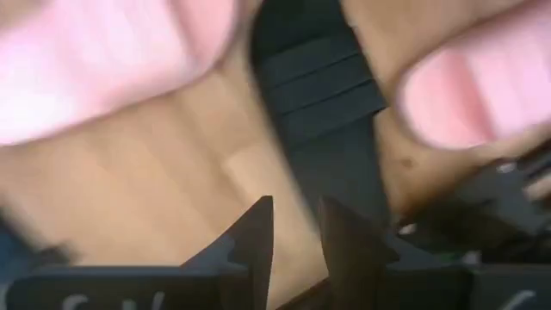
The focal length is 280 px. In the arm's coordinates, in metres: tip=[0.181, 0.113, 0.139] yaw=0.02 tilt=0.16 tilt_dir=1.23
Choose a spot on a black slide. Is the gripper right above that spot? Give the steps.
Black slide: pixel (323, 112)
Where the gripper would land: (274, 142)
Gap right in the image: about 0.043 m
Gap up in the image: about 0.028 m
Image right, in the arm's axes = (cos(yaw), sin(yaw)) = (cos(0.02), sin(0.02)) = (1.000, 0.020)
Image up, in the arm's axes = (-sin(yaw), cos(yaw)) = (-0.020, 1.000)
Move = gap right * image right + gap up * image up = 0.043 * (1.000, 0.020) + 0.028 * (-0.020, 1.000) = (0.042, 0.029) m
Goal = tip + move = (0.181, 0.113) + (0.042, 0.029) = (0.223, 0.142) m
Distance to move = sqrt(0.042^2 + 0.029^2) = 0.051 m
Lined up (within 0.02 m)? 0.051 >= 0.02, so no
